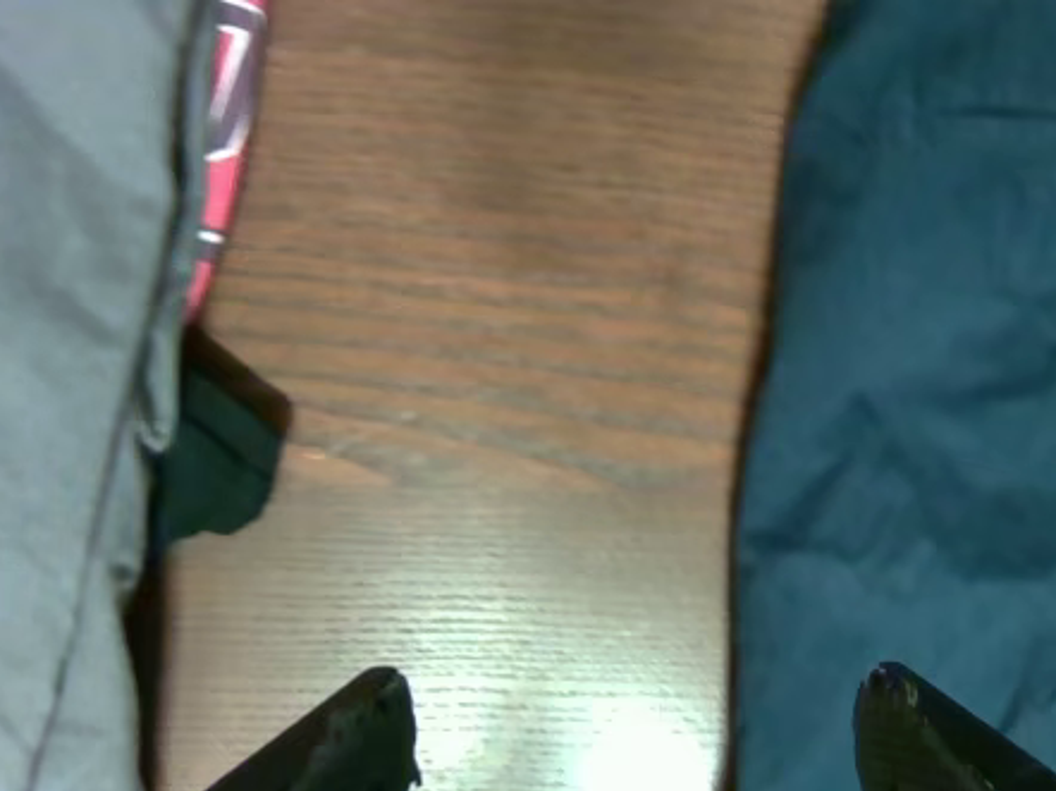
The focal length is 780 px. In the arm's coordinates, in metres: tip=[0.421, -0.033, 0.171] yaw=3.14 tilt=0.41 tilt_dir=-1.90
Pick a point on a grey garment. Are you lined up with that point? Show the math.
Grey garment: at (39, 254)
Where the gripper would land: (562, 493)
Offset right in the picture ≈ -0.145 m
Offset up in the picture ≈ 0.074 m
Picture right, in the arm's axes = (cos(yaw), sin(yaw)) = (cos(3.14), sin(3.14)) = (-1.000, 0.002)
Picture up, in the arm's axes = (-sin(yaw), cos(yaw)) = (-0.002, -1.000)
Move = offset right · picture right + offset up · picture up = -0.145 · (-1.000, 0.002) + 0.074 · (-0.002, -1.000) = (0.145, -0.074) m
New position = tip + move = (0.421, -0.033) + (0.145, -0.074) = (0.566, -0.107) m
Distance to move = √(0.145² + (-0.074)²) = 0.163 m
Lined up (within 0.02 m)? 0.163 ≥ 0.02, so no
